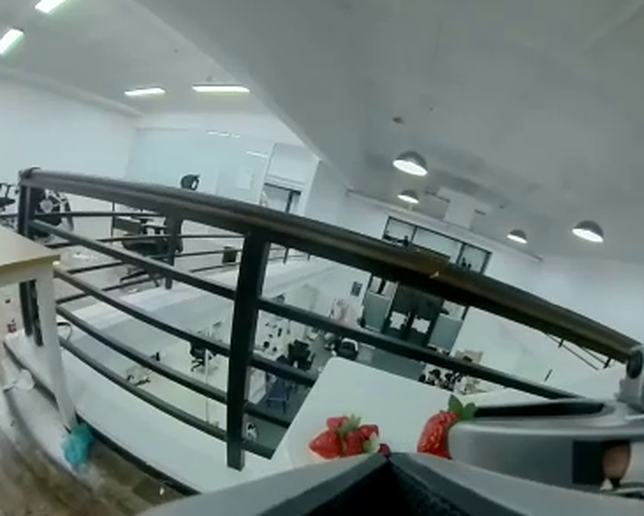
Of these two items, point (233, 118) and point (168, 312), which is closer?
point (168, 312)

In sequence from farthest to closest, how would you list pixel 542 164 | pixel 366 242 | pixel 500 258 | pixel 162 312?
pixel 500 258 > pixel 542 164 > pixel 162 312 > pixel 366 242

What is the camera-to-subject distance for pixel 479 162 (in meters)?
4.71

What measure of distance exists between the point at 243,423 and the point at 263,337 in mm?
4635

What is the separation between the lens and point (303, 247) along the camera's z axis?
659 mm

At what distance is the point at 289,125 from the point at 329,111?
74.8cm

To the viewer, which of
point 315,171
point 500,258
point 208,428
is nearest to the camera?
point 208,428

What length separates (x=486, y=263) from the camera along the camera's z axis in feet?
24.42

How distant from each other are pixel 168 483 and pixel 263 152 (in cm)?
590.6

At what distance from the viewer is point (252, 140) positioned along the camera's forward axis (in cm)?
578.4

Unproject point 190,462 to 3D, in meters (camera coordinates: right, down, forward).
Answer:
(-0.546, 0.723, 0.805)

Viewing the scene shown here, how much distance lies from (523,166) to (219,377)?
6.44 meters

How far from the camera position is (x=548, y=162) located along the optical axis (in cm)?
356.7

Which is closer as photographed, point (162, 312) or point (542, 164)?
point (162, 312)

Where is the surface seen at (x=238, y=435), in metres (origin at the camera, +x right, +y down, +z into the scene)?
(-0.308, 0.566, 0.763)

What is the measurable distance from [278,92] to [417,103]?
229.8 centimetres

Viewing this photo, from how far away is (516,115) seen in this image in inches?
123.35

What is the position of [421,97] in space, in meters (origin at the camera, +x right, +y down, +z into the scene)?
(1.400, -2.584, 3.867)

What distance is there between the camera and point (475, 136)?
408.4cm

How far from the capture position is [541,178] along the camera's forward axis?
158.24 inches

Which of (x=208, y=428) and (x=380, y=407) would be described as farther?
(x=208, y=428)

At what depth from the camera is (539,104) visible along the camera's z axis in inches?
107.04

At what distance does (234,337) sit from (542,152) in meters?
5.06
